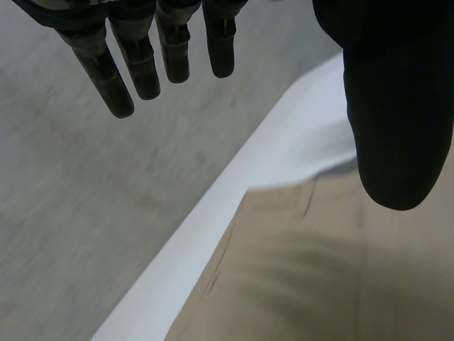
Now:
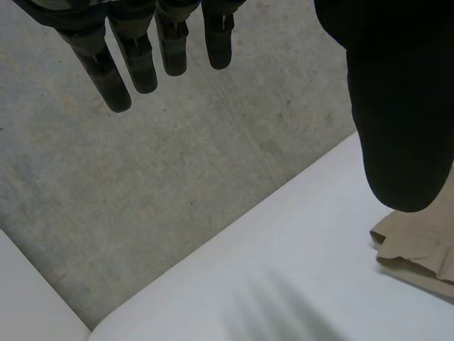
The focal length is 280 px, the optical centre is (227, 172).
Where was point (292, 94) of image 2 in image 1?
[157, 144]
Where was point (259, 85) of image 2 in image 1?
[120, 143]
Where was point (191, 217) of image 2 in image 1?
[73, 306]
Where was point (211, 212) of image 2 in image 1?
[97, 291]
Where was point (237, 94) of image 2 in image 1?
[96, 158]
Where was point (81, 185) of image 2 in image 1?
out of view
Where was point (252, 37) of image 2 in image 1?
[99, 96]
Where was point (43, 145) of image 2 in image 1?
out of view
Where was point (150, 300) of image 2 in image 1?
out of view
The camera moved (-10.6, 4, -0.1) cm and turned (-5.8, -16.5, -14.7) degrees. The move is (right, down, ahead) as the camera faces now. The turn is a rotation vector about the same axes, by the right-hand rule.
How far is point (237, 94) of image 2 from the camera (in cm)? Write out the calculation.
Same point in image 1: (96, 158)
Lens distortion: small
Without the rotation = (96, 158) rotated by (5.8, 16.5, 14.7) degrees = (193, 111)
Parallax in x = 193 - 237 = -44 px
Pixels from centre = 193 - 227 = -34 px
Depth = (focal length · move right - pixels from centre · move ahead) / parallax = (280 · (-10.6) - (-34) · (-0.1)) / (-44) = (-2968 - 3.4) / (-44) = -2971.4 / (-44) = 67.5 cm
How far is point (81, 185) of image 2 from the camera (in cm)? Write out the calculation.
Same point in image 1: out of view, so can't triangulate
Estimated depth ≈ 62.1 cm
